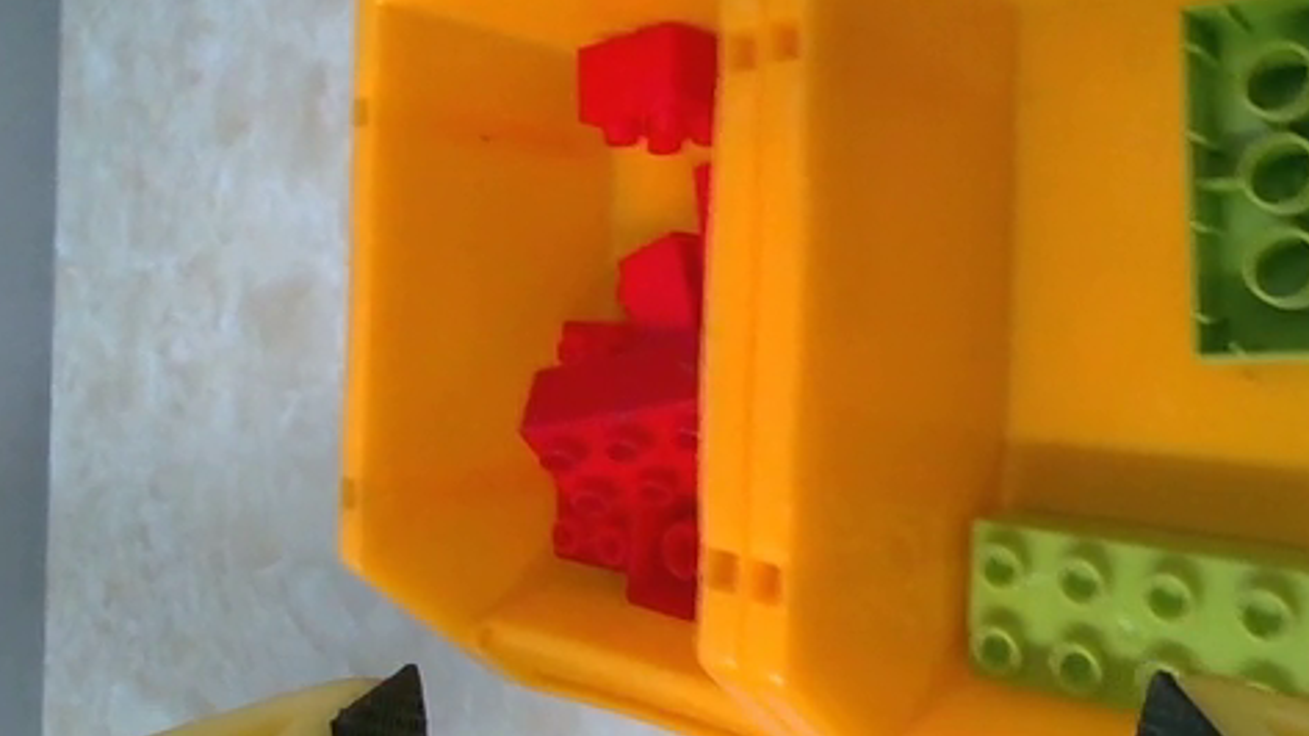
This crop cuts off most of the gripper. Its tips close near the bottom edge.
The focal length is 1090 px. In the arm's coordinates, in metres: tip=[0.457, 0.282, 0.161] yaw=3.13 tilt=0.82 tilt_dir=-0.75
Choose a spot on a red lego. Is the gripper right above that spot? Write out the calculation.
Red lego: at (662, 275)
Going straight down, the gripper lands at: (1211, 555)
Offset right in the image ≈ -0.118 m
Offset up in the image ≈ 0.056 m
Image right, in the arm's axes = (cos(yaw), sin(yaw)) = (cos(3.13), sin(3.13)) = (-1.000, 0.012)
Image up, in the arm's axes = (-sin(yaw), cos(yaw)) = (-0.012, -1.000)
Move = offset right * image right + offset up * image up = -0.118 * (-1.000, 0.012) + 0.056 * (-0.012, -1.000) = (0.117, -0.057) m
New position = tip + move = (0.457, 0.282) + (0.117, -0.057) = (0.574, 0.225) m
Distance to move = sqrt(0.117^2 + (-0.057)^2) = 0.130 m
Lined up (within 0.02 m)? 0.130 >= 0.02, so no
